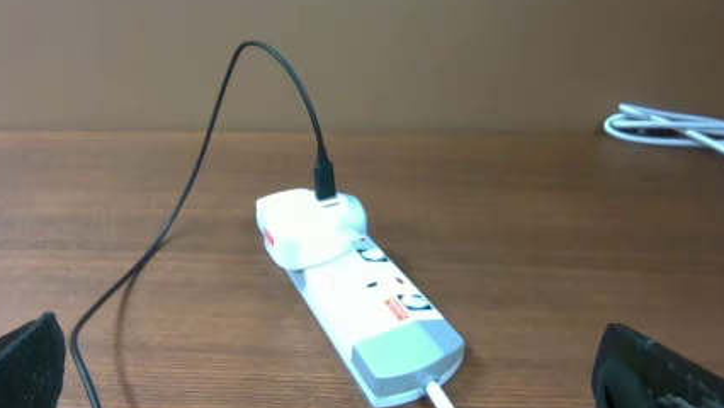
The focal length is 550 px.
### Tell me the sideways distance I'd have to cover to line up with the socket at pixel [361, 293]. Report lengths in cm. Round it. Use signs: + is right.
2

### Determine the axial distance between the fingertips and the socket at pixel [361, 293]. Report lengths in cm. Round it.
21

